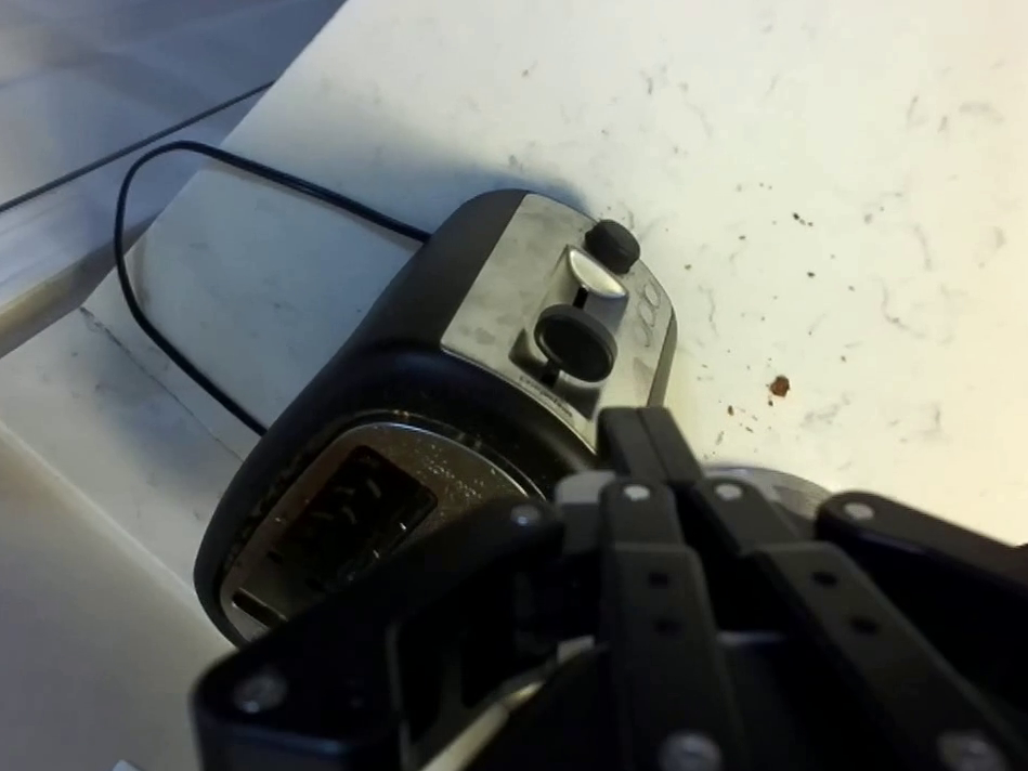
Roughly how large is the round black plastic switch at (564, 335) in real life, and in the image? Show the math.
Real size ~ 3.5 cm
Edges: (538, 320), (612, 363)
Apparent size = sqrt((612 - 538)**2 + (363 - 320)**2) = 86 px
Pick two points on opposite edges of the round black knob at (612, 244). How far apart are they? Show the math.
Real size ~ 2.7 cm
Edges: (592, 227), (633, 263)
Apparent size = sqrt((633 - 592)**2 + (263 - 227)**2) = 55 px
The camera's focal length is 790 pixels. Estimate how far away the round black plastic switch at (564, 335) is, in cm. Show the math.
Distance from the camera = focal length * real size / apparent size = 790 * 3.5 / 86 = 32.2 cm
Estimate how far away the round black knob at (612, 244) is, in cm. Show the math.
Distance from the camera = focal length * real size / apparent size = 790 * 2.7 / 55 = 38.8 cm
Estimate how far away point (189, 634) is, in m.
0.526
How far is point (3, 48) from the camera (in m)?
0.654
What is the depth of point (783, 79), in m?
0.377
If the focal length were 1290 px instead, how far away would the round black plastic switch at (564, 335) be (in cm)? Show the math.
Distance from the camera = focal length * real size / apparent size = 1290 * 3.5 / 86 = 52.5 cm
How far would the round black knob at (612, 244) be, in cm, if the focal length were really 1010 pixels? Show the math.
Distance from the camera = focal length * real size / apparent size = 1010 * 2.7 / 55 = 49.6 cm
